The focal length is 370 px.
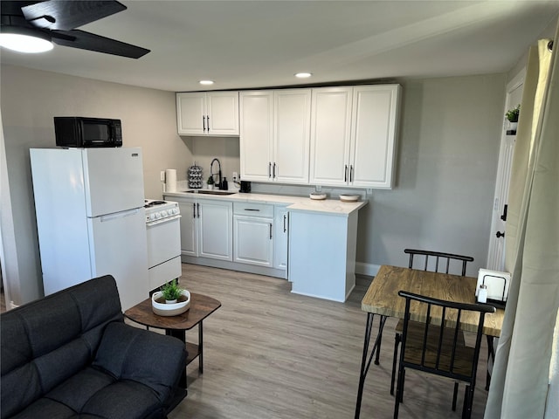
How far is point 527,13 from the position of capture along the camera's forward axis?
1.86 m

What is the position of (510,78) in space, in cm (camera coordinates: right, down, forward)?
(218, -124, 346)

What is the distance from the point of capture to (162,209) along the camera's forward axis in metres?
4.00

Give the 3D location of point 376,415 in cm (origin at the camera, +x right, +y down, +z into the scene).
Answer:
(61, 129, 230)

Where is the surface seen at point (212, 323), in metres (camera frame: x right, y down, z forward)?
(-0.62, 1.06, 3.41)

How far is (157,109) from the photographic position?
473 cm

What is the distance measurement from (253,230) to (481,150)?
2692mm

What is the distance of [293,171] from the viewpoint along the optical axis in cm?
447

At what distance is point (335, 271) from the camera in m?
3.86

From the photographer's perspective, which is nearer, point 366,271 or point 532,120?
point 532,120

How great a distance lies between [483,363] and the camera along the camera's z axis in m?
2.81

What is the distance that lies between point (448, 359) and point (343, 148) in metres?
2.63

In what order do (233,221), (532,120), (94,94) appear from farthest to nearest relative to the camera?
(233,221), (94,94), (532,120)

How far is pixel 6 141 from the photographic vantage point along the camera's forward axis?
3119mm

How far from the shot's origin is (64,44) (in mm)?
1702

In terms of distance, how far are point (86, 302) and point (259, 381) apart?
4.32 feet

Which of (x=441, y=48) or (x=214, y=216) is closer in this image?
(x=441, y=48)

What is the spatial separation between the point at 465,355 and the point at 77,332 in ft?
7.04

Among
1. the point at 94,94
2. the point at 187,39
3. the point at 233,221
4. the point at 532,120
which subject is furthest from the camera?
the point at 233,221

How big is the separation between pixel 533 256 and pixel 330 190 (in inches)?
128

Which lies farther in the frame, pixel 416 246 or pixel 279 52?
pixel 416 246

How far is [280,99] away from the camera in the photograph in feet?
14.3

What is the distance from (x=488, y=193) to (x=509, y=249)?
6.80ft
